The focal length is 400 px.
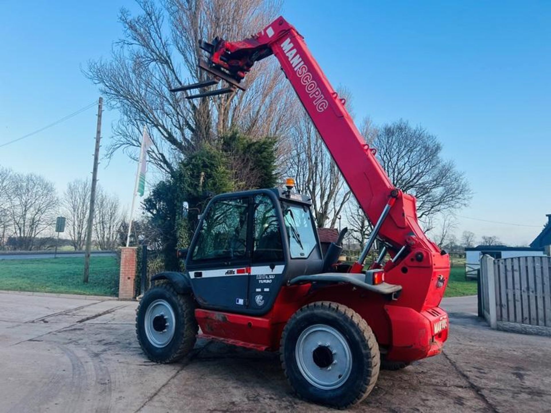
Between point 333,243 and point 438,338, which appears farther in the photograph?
point 333,243

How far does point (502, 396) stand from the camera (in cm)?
449

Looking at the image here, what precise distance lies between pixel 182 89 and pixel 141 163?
7703mm

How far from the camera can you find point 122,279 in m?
12.3

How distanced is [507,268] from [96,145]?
1556cm

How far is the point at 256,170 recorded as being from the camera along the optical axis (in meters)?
14.7

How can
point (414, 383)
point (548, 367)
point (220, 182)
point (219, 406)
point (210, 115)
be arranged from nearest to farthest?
point (219, 406) → point (414, 383) → point (548, 367) → point (220, 182) → point (210, 115)

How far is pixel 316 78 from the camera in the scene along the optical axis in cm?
554

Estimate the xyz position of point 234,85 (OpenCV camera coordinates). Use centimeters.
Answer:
(-71, -209, 681)

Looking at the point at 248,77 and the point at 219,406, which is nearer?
the point at 219,406

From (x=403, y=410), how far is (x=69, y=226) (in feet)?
194

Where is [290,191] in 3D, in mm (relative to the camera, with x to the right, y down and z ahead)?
(207, -207, 5328)

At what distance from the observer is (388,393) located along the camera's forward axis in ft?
14.9

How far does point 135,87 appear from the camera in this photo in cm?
1697

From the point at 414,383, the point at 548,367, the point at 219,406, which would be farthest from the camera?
the point at 548,367

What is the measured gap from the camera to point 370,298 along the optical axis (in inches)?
178

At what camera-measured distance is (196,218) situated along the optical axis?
35.7 feet

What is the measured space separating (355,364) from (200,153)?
10.0 metres

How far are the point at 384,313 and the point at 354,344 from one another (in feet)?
2.17

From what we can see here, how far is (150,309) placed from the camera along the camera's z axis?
590 centimetres

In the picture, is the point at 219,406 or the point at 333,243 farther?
the point at 333,243

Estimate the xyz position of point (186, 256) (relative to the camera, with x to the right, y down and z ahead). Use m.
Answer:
(-1.30, 0.73, 5.79)

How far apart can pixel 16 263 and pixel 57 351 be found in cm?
2089
